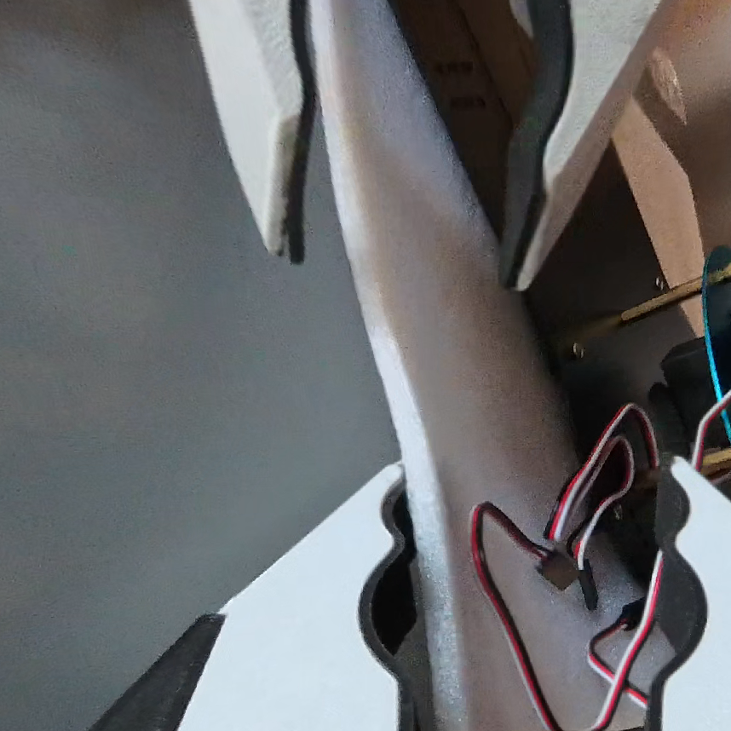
(1) If I drew a straight line from the surface at (413,351) to the surface at (663,730), how long would it be? Give it in inches. Just the number.
Solution: 4.5
(2) Does the surface at (413,351) appear deeper in the image than the surface at (663,730)? True or false?
Solution: true
(3) How far away from the viewer does the surface at (498,645) sit? Give it in inches. Just the number.
Solution: 5.9
(4) From the camera, how far is the surface at (164,180)? Give it in inches. Just the number.
Solution: 5.9
(5) What's the spatial distance between the surface at (164,180) and the surface at (498,645)? Give it in inches. Just the number.
Solution: 4.6
